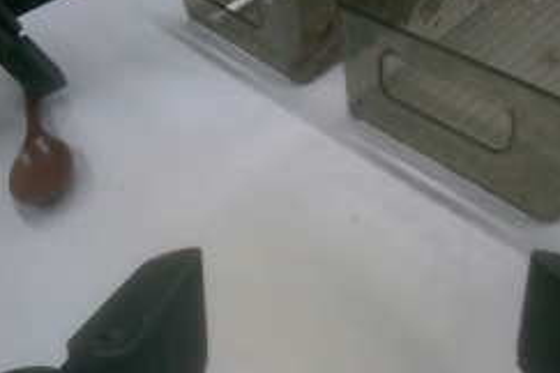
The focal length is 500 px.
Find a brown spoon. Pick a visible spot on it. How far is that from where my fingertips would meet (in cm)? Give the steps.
Where the fingertips would meet: at (356, 285), depth: about 11.2 cm
Brown spoon: at (42, 171), depth: about 30.6 cm
Forward = object depth - fingertip depth = 30.6 - 11.2 = 19.4 cm
Right of the fingertips: about -17.7 cm
Down from the fingertips: about -5.6 cm
Straight-line distance = sqrt(forward^2 + right^2 + down^2) = sqrt(19.4^2 + (-17.7)^2 + (-5.6)^2) = 26.9 cm
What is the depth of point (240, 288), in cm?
26.2
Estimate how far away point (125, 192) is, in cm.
31.2
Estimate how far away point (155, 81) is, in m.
0.38
